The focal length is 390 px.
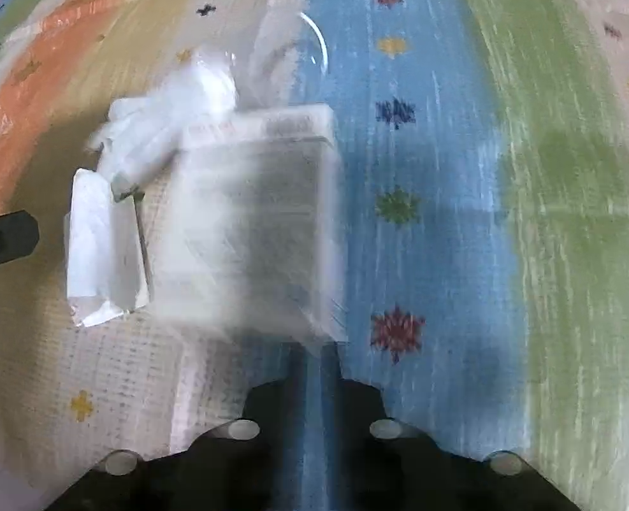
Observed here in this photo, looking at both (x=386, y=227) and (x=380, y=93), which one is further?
(x=380, y=93)

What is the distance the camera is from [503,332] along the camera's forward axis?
0.153m

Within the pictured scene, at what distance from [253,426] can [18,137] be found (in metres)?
0.310

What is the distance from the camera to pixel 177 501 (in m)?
0.059

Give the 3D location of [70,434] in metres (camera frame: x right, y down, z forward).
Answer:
(-0.124, 0.091, 0.155)

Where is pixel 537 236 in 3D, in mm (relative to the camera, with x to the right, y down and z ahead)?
(108, -9, 168)

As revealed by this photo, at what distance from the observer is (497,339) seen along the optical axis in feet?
0.501

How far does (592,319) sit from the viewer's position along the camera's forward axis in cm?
15.0

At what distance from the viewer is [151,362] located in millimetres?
164

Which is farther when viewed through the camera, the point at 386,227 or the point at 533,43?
the point at 533,43

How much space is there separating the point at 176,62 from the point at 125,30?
0.305ft

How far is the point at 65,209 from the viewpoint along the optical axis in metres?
0.207

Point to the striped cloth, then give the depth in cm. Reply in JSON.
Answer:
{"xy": [536, 175], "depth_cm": 18.1}

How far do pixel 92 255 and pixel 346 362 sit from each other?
11.8 centimetres

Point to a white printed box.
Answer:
[255, 219]

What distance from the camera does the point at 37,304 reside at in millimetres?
185

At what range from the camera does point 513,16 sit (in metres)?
0.226

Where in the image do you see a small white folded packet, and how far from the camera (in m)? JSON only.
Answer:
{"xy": [103, 252], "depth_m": 0.154}

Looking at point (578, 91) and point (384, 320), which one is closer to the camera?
point (384, 320)

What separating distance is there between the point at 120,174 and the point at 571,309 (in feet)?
0.787
